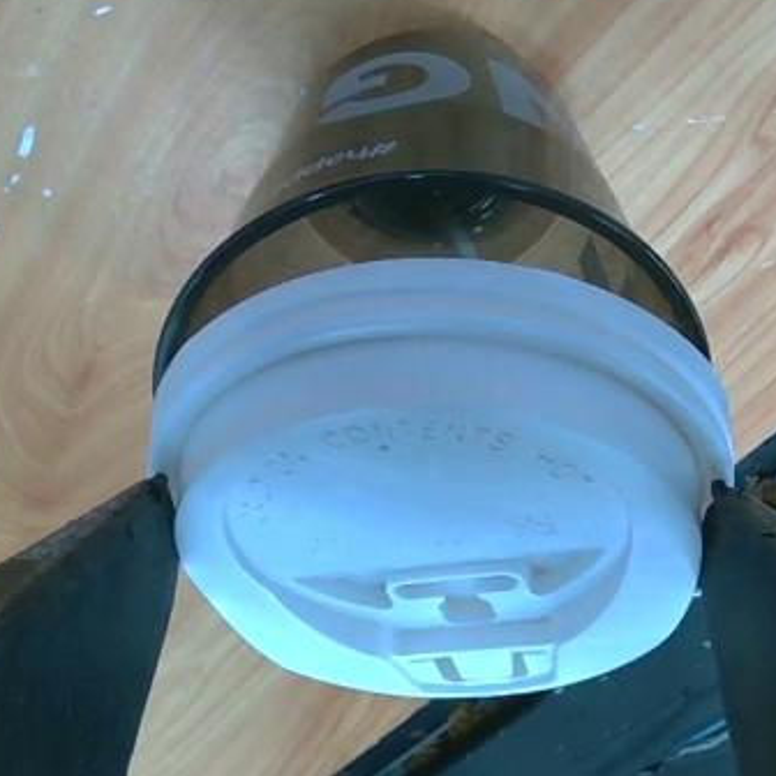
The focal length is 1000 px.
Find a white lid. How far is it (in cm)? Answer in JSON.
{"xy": [446, 446], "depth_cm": 12.5}
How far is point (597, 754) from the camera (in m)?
0.403
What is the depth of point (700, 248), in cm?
25.2
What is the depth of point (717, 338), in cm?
27.0
